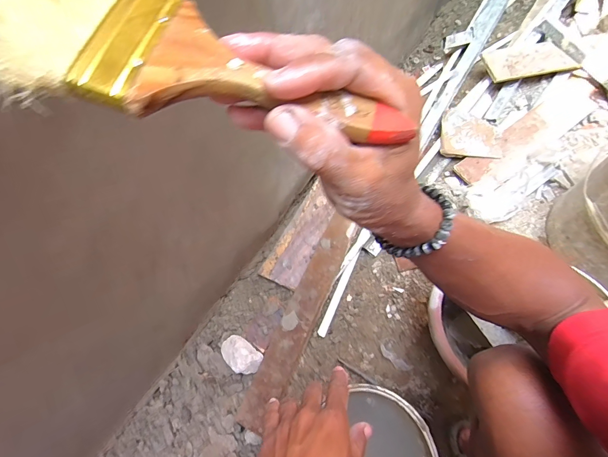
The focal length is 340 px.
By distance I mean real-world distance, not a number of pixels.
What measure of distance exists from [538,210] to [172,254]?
761 mm

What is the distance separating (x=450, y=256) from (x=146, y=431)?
24.92 inches

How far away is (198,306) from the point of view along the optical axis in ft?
2.086

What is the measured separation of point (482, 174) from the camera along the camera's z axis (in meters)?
0.757

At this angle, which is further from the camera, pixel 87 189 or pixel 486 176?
pixel 486 176

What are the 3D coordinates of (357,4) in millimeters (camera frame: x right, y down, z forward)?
(86, -363, 532)

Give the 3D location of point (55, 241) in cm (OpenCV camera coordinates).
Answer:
(-21.0, 1.1, 27.9)

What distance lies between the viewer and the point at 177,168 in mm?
352

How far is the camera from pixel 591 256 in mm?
617

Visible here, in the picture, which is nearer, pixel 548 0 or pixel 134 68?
pixel 134 68

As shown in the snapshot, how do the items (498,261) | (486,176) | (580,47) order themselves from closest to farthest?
1. (498,261)
2. (486,176)
3. (580,47)

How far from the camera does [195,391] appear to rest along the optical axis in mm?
631

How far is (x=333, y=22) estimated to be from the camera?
491mm

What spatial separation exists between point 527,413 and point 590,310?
107 millimetres

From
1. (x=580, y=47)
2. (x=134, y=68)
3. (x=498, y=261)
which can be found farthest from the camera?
(x=580, y=47)

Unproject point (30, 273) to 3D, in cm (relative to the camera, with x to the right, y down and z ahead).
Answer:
(-22.9, 3.8, 27.8)

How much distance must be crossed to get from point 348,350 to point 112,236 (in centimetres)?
50.7

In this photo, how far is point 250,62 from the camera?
0.524 ft

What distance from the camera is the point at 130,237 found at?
1.180ft

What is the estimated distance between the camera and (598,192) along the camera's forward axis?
0.562m

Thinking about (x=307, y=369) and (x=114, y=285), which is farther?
(x=307, y=369)

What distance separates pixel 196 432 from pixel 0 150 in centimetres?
57.5

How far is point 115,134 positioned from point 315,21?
312 mm
